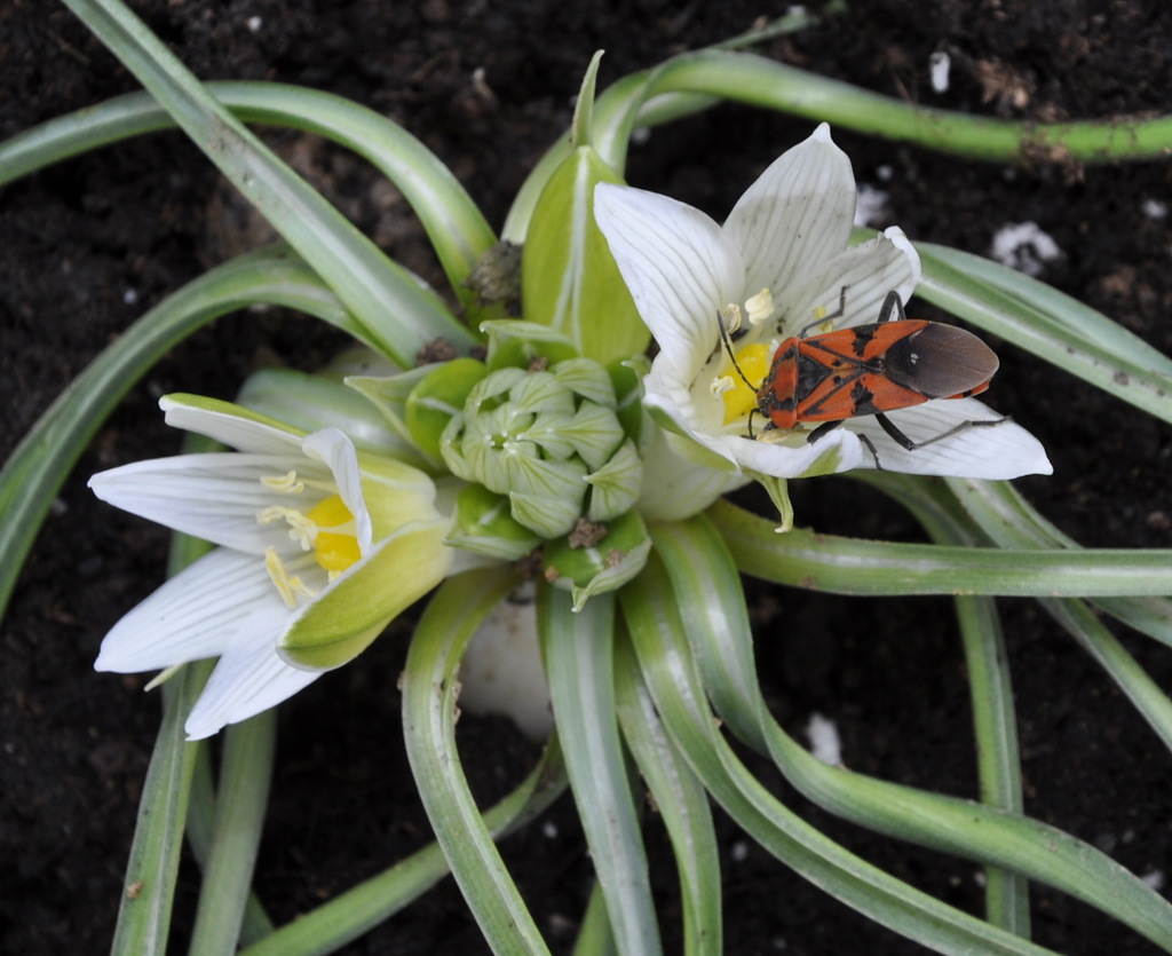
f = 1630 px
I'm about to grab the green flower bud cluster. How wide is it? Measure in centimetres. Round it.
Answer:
To fit around the green flower bud cluster, the fingers should spread 1 centimetre.
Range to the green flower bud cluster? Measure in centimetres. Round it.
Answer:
The depth at the green flower bud cluster is 8 centimetres.
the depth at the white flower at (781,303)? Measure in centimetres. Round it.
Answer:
The camera sees the white flower at (781,303) at a depth of 8 centimetres.
